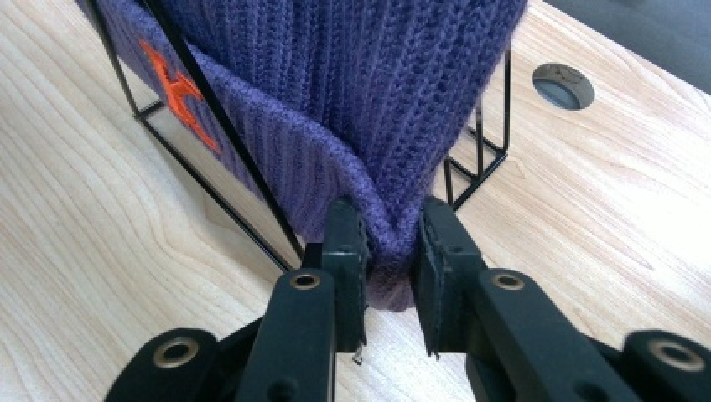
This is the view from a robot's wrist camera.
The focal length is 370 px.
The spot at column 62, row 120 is 0 millimeters above the work surface.
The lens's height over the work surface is 197 millimeters.
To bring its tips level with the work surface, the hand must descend 95 millimeters.
